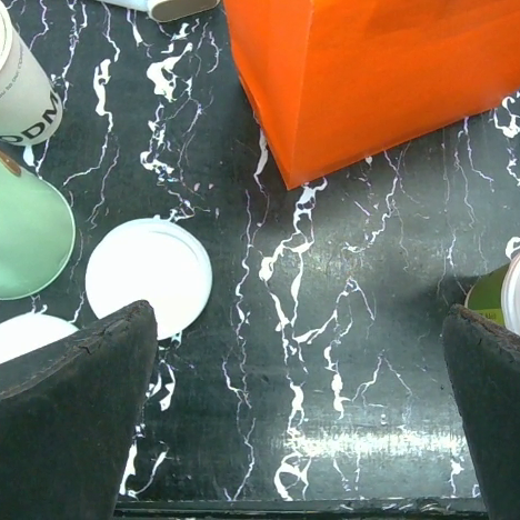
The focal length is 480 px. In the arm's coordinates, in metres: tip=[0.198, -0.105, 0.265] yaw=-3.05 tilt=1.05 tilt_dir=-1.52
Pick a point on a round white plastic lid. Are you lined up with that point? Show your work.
Round white plastic lid: pixel (149, 261)
Spot straight below the gripper: (281, 332)
Offset right in the picture: about -0.103 m
Offset up in the picture: about 0.053 m
Picture right, in the arm's axes = (cos(yaw), sin(yaw)) = (cos(-3.05), sin(-3.05)) = (-0.996, -0.091)
Picture up, in the arm's axes = (-sin(yaw), cos(yaw)) = (0.091, -0.996)
Move = offset right * picture right + offset up * picture up = -0.103 * (-0.996, -0.091) + 0.053 * (0.091, -0.996) = (0.107, -0.043) m
Target = tip + move = (0.198, -0.105) + (0.107, -0.043) = (0.305, -0.148) m
Distance to move = sqrt(0.107^2 + (-0.043)^2) = 0.115 m
Lined up (within 0.02 m)? 0.115 >= 0.02, so no
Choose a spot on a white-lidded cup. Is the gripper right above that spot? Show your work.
White-lidded cup: pixel (506, 297)
Spot straight below the gripper: (281, 332)
Offset right in the picture: about 0.139 m
Offset up in the picture: about 0.020 m
Picture right, in the arm's axes = (cos(yaw), sin(yaw)) = (cos(-3.05), sin(-3.05)) = (-0.996, -0.091)
Picture up, in the arm's axes = (-sin(yaw), cos(yaw)) = (0.091, -0.996)
Move = offset right * picture right + offset up * picture up = 0.139 * (-0.996, -0.091) + 0.020 * (0.091, -0.996) = (-0.137, -0.033) m
Target = tip + move = (0.198, -0.105) + (-0.137, -0.033) = (0.061, -0.138) m
Distance to move = sqrt((-0.137)^2 + (-0.033)^2) = 0.141 m
Lined up (within 0.02 m)? 0.141 >= 0.02, so no
